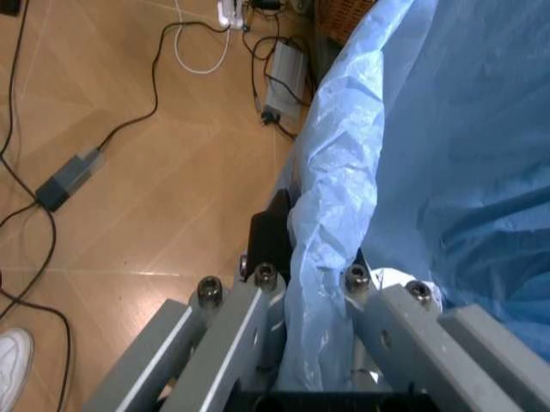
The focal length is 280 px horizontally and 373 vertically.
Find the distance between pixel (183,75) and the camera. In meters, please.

approximately 1.014 meters

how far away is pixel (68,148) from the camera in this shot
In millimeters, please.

approximately 829 millimeters

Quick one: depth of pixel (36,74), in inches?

approximately 34.2 inches

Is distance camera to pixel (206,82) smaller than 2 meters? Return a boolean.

true

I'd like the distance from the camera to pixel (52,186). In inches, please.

approximately 29.9 inches

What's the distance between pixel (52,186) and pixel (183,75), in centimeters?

approximately 49.1 centimeters

